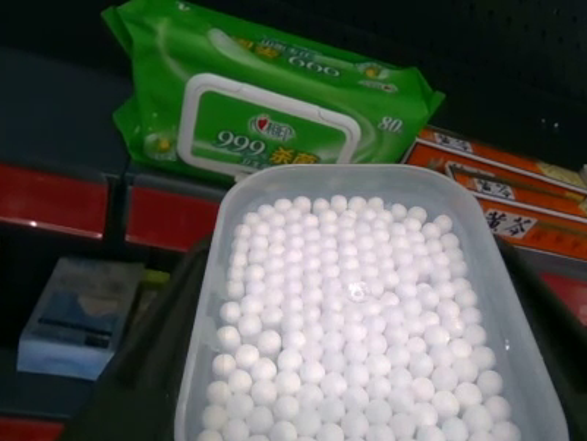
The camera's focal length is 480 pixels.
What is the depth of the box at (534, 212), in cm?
42.0
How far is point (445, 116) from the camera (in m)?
0.607
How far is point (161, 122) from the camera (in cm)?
31.4
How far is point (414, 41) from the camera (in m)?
0.562
